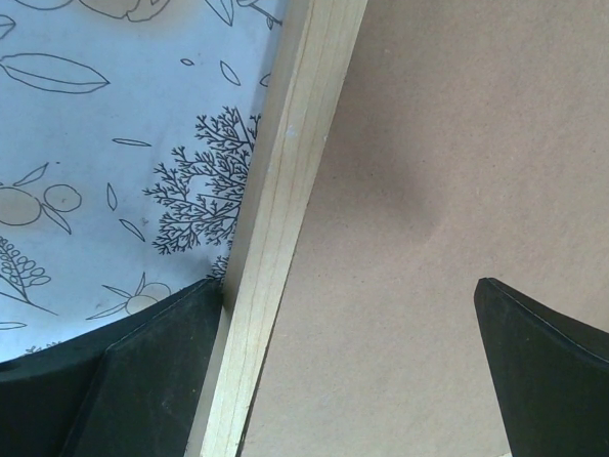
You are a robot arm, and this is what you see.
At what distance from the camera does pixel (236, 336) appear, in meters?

About 0.154 meters from the camera.

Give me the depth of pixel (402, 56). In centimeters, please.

13.1 centimeters or so.

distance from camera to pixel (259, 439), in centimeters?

That's 19.0 centimeters.

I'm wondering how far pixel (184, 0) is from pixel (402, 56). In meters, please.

It's about 0.063 meters.

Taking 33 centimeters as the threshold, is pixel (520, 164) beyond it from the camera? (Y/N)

N

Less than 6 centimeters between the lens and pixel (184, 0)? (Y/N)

N

